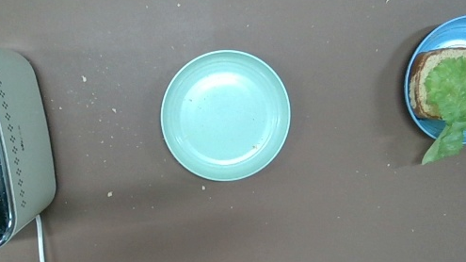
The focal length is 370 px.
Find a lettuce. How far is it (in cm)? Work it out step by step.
Position in the image: (456, 82)
Endpoints: (452, 155), (455, 58)
Size in pixels = √((455 − 452)² + (155 − 58)²) = 97 px
Real size ≈ 15.4 cm
Depth = focal length × real size ÷ size in pixels = 370 × 15.4 ÷ 97 = 58.7 cm
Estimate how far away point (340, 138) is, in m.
0.594
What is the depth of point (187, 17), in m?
0.550
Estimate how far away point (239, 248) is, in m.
0.616
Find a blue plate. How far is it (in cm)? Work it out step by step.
Position in the image: (225, 106)
Endpoints: (225, 50), (225, 180)
Size in pixels = 180 − 50 = 130 px
Real size ≈ 19.8 cm
Depth = focal length × real size ÷ size in pixels = 370 × 19.8 ÷ 130 = 56.4 cm
